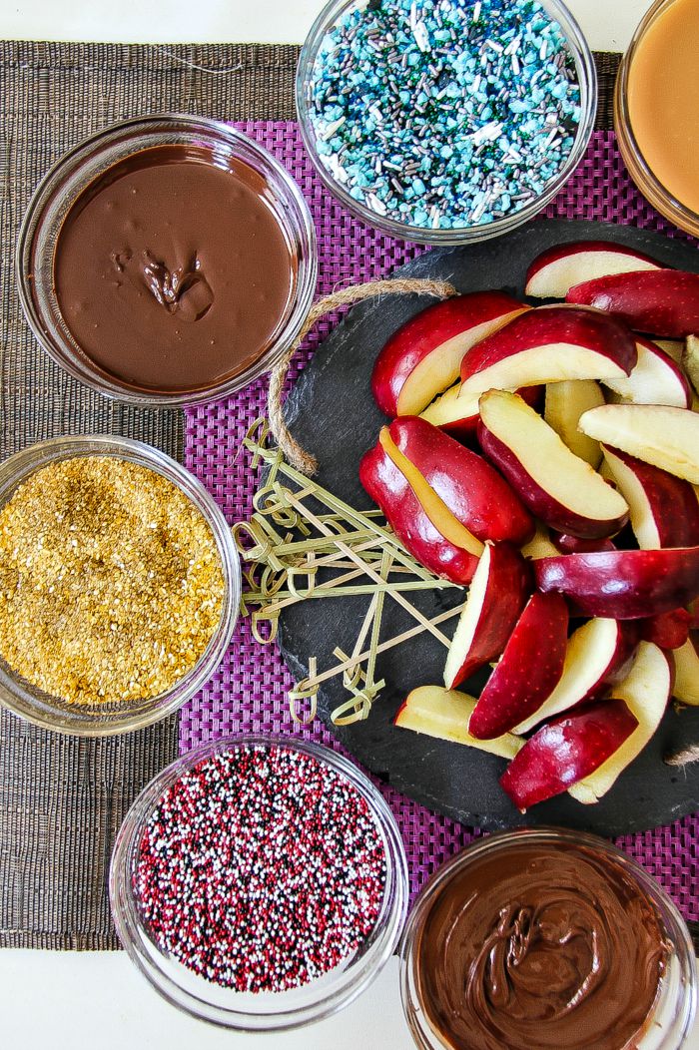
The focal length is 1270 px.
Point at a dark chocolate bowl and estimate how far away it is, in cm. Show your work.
Location: (102, 175)
Endpoints: (16, 270), (315, 236)
Size in the image = √((315 - 16)² + (270 - 236)²) = 301 px
Real size ≈ 11.9 cm
Depth = focal length × real size / size in the image = 1270 × 11.9 / 301 = 50.2 cm
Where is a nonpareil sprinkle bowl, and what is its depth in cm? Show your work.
Location: (225, 866)
Endpoints: (230, 736), (263, 1030)
Size in the image = √((263 - 230)² + (1030 - 736)²) = 296 px
Real size ≈ 11.5 cm
Depth = focal length × real size / size in the image = 1270 × 11.5 / 296 = 49.3 cm
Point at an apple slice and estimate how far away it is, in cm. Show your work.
Location: (550, 350)
Endpoints: (461, 365), (632, 336)
Size in the image = √((632 - 461)² + (365 - 336)²) = 173 px
Real size ≈ 6.3 cm
Depth = focal length × real size / size in the image = 1270 × 6.3 / 173 = 46.2 cm
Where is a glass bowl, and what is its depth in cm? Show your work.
Location: (230, 998)
Endpoints: (110, 889), (399, 933)
Size in the image = √((399 - 110)² + (933 - 889)²) = 292 px
Real size ≈ 11.5 cm
Depth = focal length × real size / size in the image = 1270 × 11.5 / 292 = 50.0 cm
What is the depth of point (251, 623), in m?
0.51
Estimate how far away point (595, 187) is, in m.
0.52
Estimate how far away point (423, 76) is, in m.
0.48
